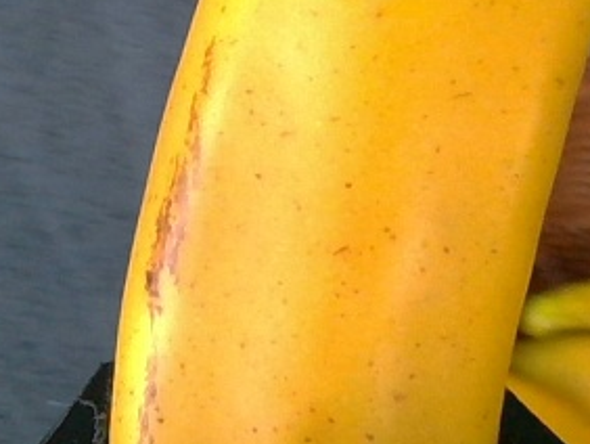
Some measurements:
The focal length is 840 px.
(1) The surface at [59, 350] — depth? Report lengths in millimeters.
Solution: 283 millimeters
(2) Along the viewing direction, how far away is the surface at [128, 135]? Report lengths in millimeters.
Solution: 319 millimeters
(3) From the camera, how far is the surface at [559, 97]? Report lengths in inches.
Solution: 3.0 inches
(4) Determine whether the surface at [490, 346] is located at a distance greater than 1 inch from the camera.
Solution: yes
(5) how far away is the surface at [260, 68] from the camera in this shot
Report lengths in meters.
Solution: 0.072 meters
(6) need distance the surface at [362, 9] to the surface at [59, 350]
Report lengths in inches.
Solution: 9.4 inches
